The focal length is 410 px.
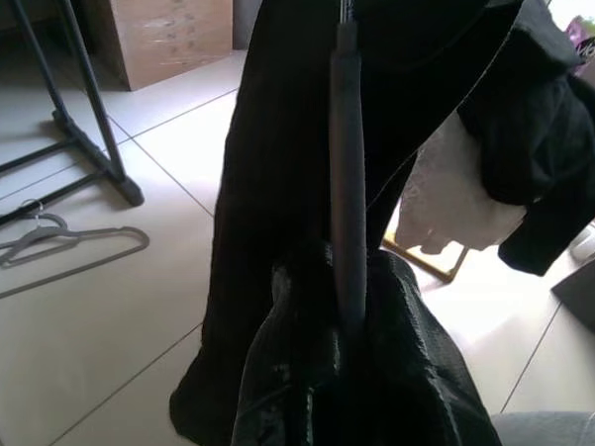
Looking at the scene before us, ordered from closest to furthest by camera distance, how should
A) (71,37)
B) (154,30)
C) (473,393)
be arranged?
(473,393) → (71,37) → (154,30)

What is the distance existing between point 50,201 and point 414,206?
0.833 metres

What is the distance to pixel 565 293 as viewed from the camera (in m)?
1.035

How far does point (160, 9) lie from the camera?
1125 millimetres

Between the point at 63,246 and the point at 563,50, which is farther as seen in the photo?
the point at 63,246

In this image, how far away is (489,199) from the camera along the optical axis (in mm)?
541

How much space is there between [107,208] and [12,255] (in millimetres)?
214

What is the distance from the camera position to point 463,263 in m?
1.060

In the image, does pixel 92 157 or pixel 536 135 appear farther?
pixel 92 157

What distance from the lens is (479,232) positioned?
555mm

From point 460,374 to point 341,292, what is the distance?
0.074ft

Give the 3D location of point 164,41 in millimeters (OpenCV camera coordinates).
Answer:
(-401, -549, 1197)

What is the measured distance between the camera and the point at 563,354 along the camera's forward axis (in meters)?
0.947

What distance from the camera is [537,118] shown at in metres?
0.500

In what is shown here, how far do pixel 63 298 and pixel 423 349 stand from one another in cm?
92.9

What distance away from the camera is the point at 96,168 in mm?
1028

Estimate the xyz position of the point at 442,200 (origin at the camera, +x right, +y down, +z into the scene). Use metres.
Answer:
(0.203, -0.031, 0.556)
